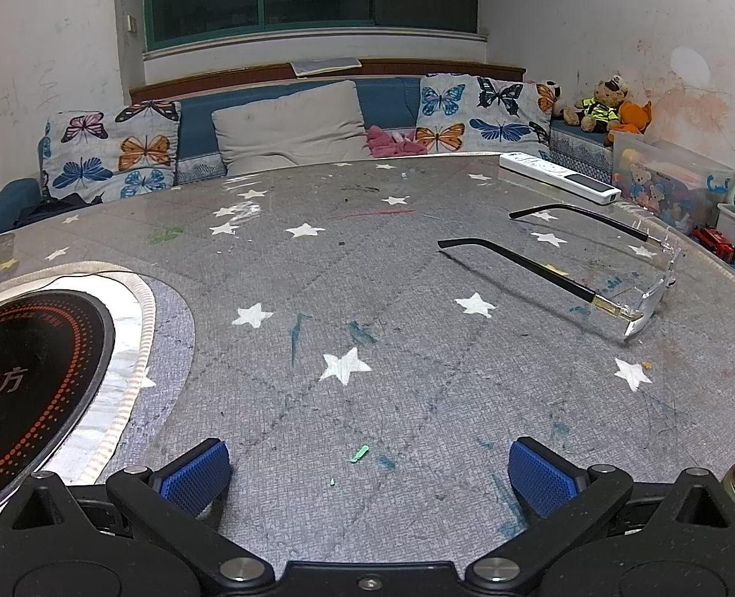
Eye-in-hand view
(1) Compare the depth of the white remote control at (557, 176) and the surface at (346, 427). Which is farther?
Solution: the white remote control at (557, 176)
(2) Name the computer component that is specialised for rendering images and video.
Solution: The graphics card (GPU)
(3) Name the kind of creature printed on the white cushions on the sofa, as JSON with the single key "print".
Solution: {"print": "butterflies"}
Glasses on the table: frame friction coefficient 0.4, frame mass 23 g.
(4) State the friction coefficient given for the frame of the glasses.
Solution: 0.4
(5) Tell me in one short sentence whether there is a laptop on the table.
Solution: No, there is no laptop on the table.
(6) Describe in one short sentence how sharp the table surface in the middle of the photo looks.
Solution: The table surface in the middle looks fairly sharp, with its fine texture visible.
